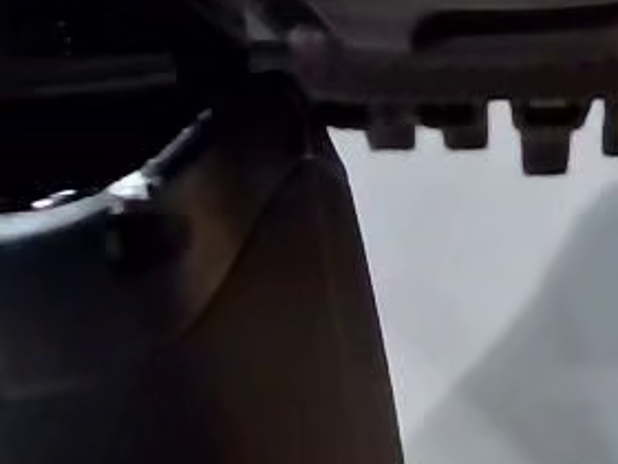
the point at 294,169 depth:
65 mm
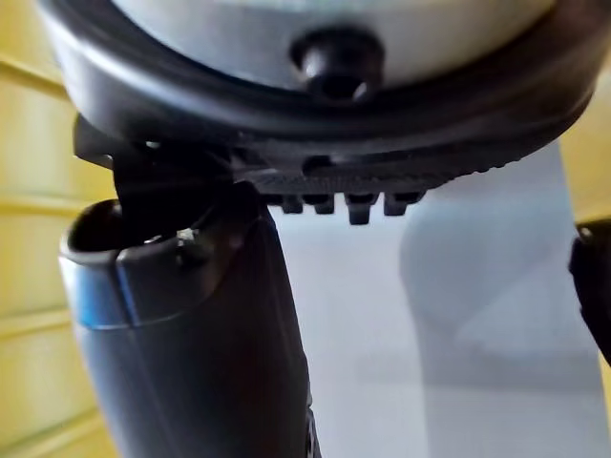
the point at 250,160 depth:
61 mm
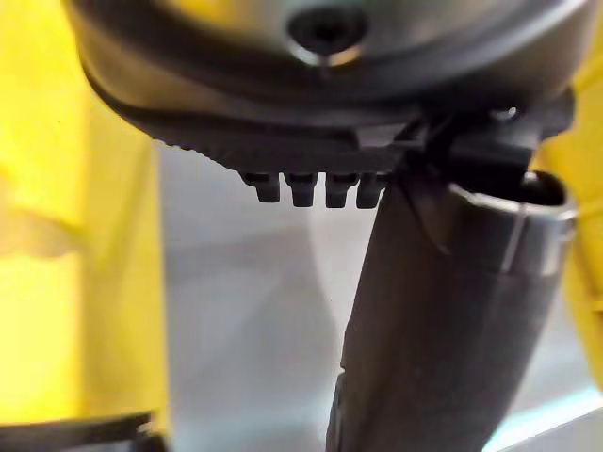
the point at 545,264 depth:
44 mm
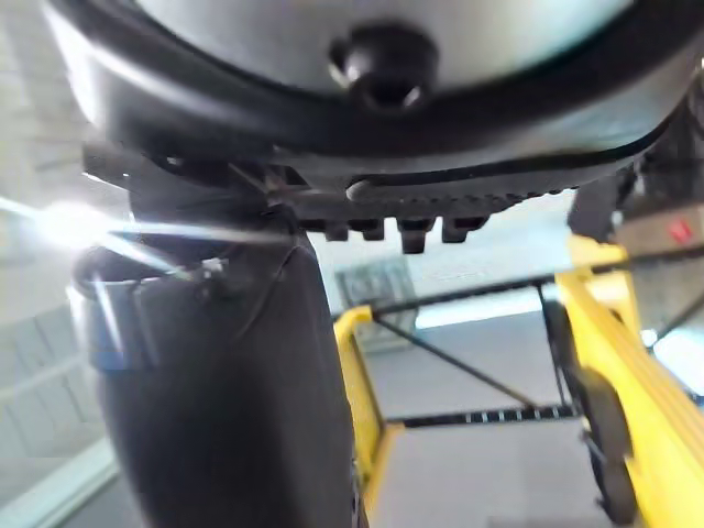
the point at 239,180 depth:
60 mm
